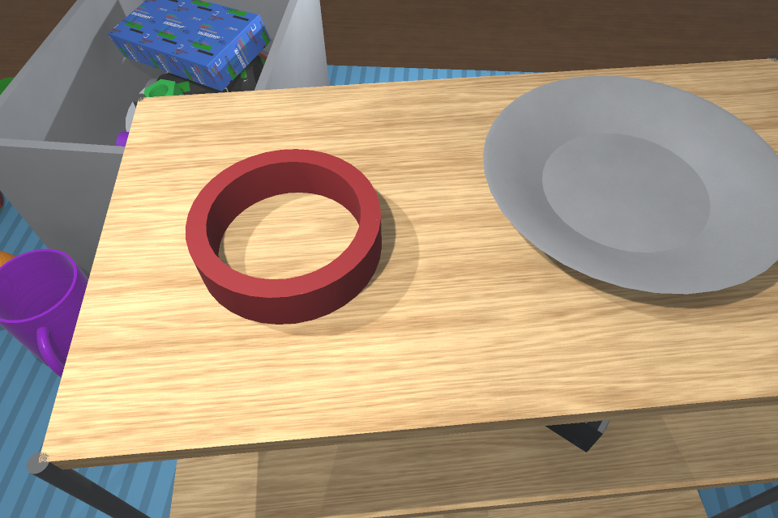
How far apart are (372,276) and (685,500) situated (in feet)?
1.41

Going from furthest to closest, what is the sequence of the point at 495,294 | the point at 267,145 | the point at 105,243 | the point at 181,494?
the point at 181,494 > the point at 267,145 > the point at 105,243 > the point at 495,294

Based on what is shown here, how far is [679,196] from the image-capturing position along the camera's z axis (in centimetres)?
30.9

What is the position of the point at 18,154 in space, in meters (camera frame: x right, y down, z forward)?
(-0.344, -0.097, 0.520)

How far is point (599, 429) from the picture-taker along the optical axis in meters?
0.36

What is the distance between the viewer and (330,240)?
0.978ft

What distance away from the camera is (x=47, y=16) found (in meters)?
2.17

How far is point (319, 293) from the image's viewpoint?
0.26 meters

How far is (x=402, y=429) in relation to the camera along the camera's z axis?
23.8 centimetres

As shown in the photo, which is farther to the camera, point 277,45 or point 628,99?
point 277,45

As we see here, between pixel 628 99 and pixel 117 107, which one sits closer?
pixel 628 99

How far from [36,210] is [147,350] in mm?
427

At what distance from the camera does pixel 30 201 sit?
22.66 inches

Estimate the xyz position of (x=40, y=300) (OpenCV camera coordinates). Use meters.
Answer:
(-0.392, 0.047, 0.630)

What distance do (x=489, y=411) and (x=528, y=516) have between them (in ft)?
1.10

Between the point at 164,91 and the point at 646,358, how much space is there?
2.005 feet

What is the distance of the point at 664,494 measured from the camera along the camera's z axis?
527 mm

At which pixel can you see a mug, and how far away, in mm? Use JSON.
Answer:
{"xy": [36, 294], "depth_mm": 622}
